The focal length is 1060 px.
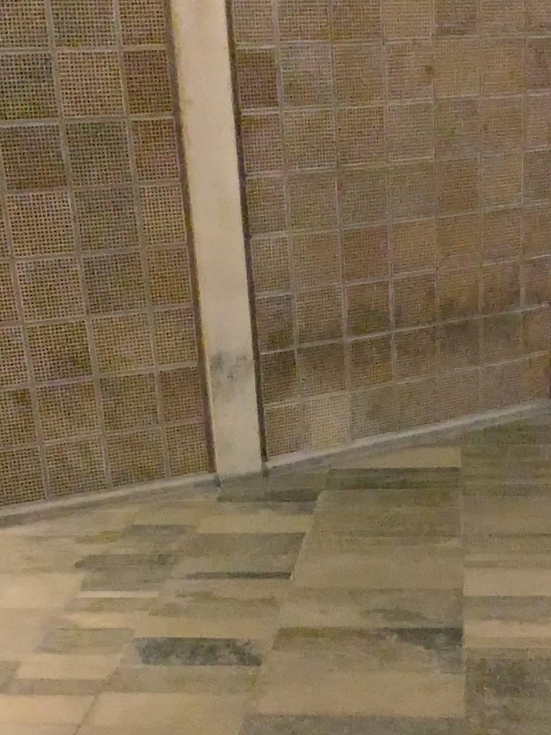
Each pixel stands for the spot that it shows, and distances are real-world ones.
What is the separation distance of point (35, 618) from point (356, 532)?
1.24 metres

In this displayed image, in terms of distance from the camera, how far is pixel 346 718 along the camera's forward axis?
2833 millimetres

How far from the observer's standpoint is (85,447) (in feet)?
14.9

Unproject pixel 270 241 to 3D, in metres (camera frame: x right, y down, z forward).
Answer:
(-0.02, -0.54, 4.64)

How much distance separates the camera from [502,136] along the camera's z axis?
5.03 meters

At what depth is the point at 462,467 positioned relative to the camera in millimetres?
4653

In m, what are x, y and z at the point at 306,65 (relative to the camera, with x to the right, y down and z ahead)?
(0.13, -1.26, 4.56)

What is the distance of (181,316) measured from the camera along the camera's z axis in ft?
14.9

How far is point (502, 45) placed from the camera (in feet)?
16.2

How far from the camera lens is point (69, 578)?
3.87 m

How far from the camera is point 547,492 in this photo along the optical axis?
4.31 metres

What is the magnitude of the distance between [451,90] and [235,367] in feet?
5.24

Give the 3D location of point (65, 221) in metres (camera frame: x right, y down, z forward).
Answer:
(-0.83, -0.57, 4.32)

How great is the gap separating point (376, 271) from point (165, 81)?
4.18ft

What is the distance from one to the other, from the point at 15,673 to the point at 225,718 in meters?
0.73

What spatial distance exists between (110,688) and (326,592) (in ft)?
2.78

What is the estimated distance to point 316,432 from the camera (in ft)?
16.2
